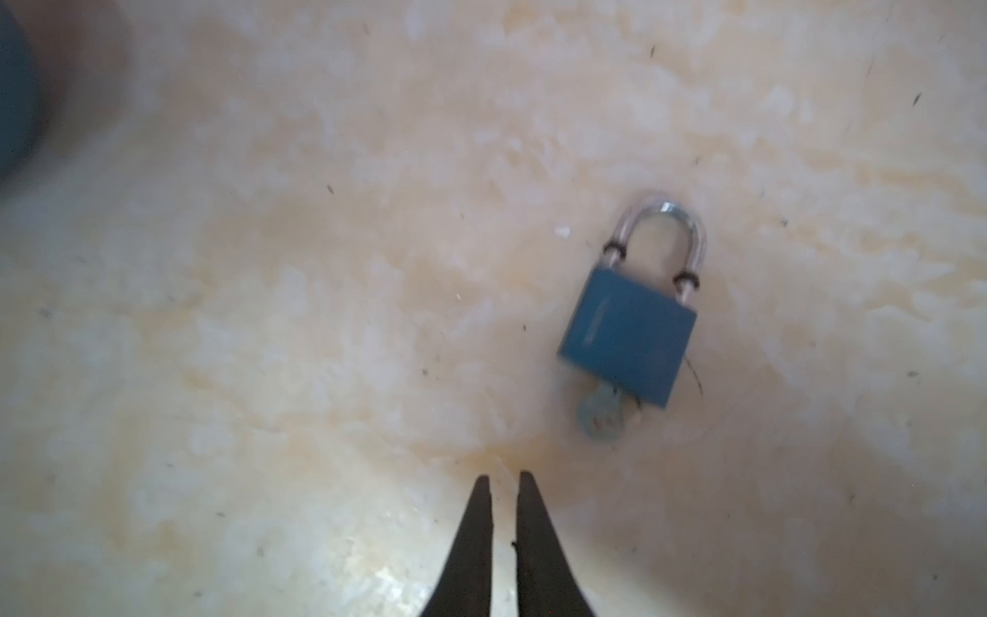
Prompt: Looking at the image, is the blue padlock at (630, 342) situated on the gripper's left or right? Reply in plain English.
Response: Compared with the jaws, the blue padlock at (630, 342) is off to the right.

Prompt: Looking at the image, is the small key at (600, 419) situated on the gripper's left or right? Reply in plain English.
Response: Compared with the jaws, the small key at (600, 419) is off to the right.

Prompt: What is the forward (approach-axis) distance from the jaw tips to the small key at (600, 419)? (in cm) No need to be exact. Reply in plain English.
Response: Projected onto the approach axis, the distance from the fingertips to the small key at (600, 419) comes to 4 centimeters.

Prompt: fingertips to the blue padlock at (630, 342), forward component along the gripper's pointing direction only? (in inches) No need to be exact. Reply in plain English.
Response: The approach depth from the fingertips to the blue padlock at (630, 342) is about 2 inches.

